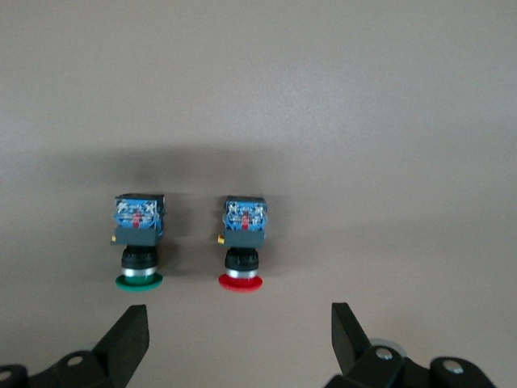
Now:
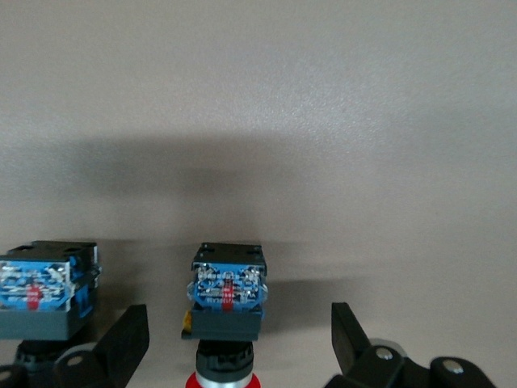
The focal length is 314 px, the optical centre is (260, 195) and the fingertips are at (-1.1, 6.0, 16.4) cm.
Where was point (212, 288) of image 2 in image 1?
[237, 216]
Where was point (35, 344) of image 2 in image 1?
[134, 248]
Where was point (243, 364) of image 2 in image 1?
[253, 262]
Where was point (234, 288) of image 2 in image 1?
[249, 217]
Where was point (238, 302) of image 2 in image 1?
[251, 225]
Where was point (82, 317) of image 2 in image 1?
[159, 236]
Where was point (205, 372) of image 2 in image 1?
[231, 265]
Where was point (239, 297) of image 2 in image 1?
[252, 222]
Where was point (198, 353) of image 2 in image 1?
[227, 255]
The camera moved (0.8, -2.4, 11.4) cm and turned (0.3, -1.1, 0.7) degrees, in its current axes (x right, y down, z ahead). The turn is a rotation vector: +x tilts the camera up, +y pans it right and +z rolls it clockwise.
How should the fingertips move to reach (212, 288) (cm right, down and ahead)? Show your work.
Match in image 1: (237, 216)
Lens distortion: small
Corrected for the turn = (237, 216) rotated by (-0.3, 1.1, -0.7) degrees = (243, 218)
Shift in y = 218 - 288 = -70 px
Pixels from centre = 218 - 195 = 23 px
Depth = (focal length · move down - pixels from centre · move ahead) / shift = (314 · (-2.4) - 23 · 11.4) / (-70) = (-753.6 - 262.2) / (-70) = -1015.8 / (-70) = 14.5 cm
Right of the camera = (x - centre x) · depth / focal length = (212 - 260) · 14.5 / 314 = -2.2 cm
Down from the camera = (y - centre y) · depth / focal length = (288 - 195) · 14.5 / 314 = 4.3 cm
Offset = (right, down, depth) - fingertips = (-2.2, 4.3, 14.5) - (-1.1, 6.0, 16.4) = (-1.1, -1.7, -1.9) cm
If I closed now, would that point be between the fingertips? no
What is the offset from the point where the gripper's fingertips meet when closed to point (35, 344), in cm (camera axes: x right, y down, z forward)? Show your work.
Match in image 1: (134, 248)
Lens distortion: small
Corrected for the turn = (134, 248) rotated by (-0.3, 1.1, -0.7) degrees = (141, 251)
Shift in x = 141 - 35 = 106 px
Pixels from centre = 141 - 260 = -119 px
Depth = (focal length · move right - pixels from centre · move ahead) / shift = (314 · 0.8 - (-119) · 11.4) / 106 = (251.2 - (-1356.6)) / 106 = 1607.8 / 106 = 15.2 cm
Right of the camera = (x - centre x) · depth / focal length = (35 - 260) · 15.2 / 314 = -10.9 cm
Down from the camera = (y - centre y) · depth / focal length = (344 - 195) · 15.2 / 314 = 7.2 cm
Offset = (right, down, depth) - fingertips = (-10.9, 7.2, 15.2) - (-1.1, 6.0, 16.4) = (-9.8, 1.2, -1.2) cm
If I closed now, would that point be between the fingertips? no
